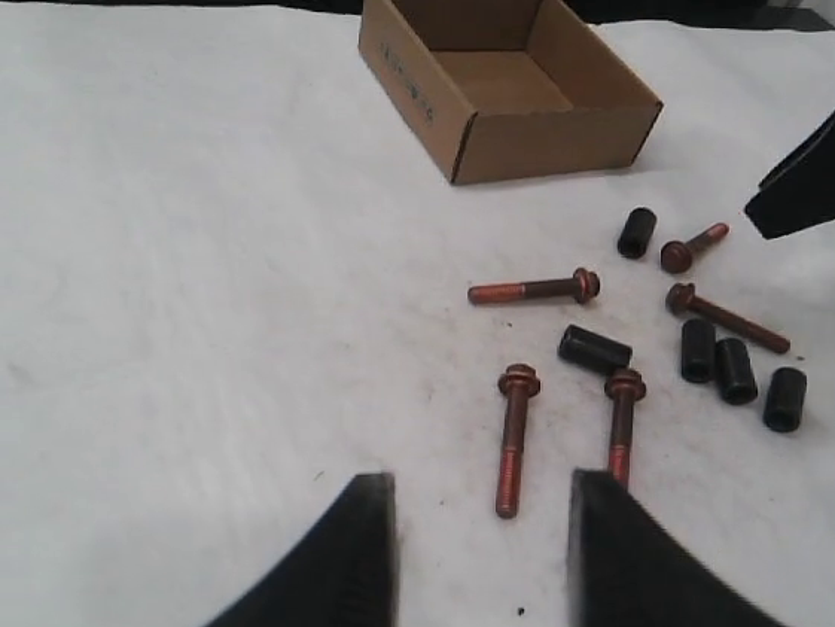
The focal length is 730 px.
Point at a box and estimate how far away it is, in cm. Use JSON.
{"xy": [506, 82], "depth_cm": 52.6}
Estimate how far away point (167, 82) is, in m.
0.42
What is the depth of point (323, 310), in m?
0.34
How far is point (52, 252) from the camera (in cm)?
32.2
